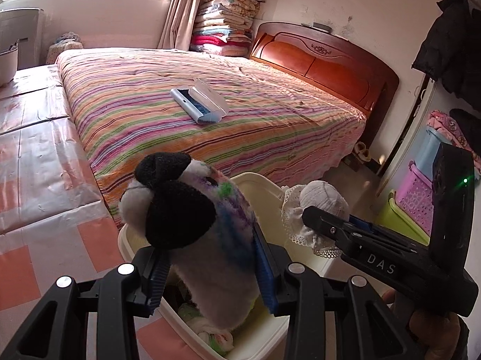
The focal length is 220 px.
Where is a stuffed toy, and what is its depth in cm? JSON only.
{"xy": [189, 210], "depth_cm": 8.6}
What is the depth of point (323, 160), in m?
0.935
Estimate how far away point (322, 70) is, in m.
1.716
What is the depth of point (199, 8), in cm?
221.7
